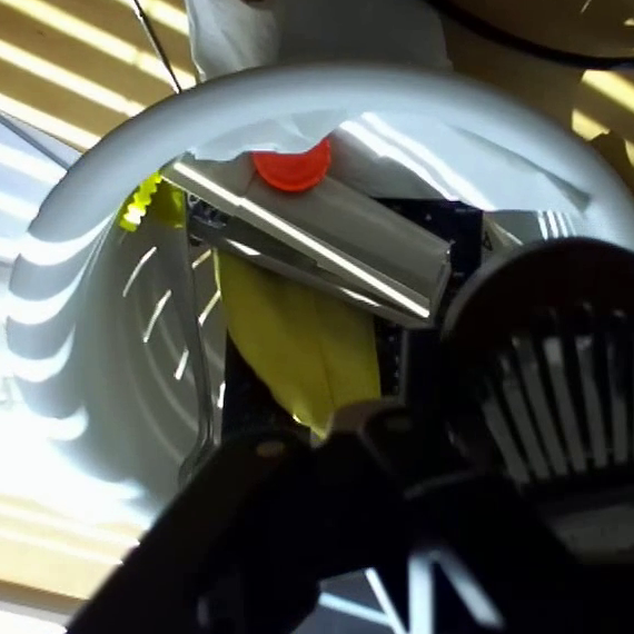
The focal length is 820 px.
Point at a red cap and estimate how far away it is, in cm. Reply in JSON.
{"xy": [291, 171], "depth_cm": 33.4}
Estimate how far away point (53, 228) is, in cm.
28.4
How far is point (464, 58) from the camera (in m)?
0.43
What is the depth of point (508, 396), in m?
0.15
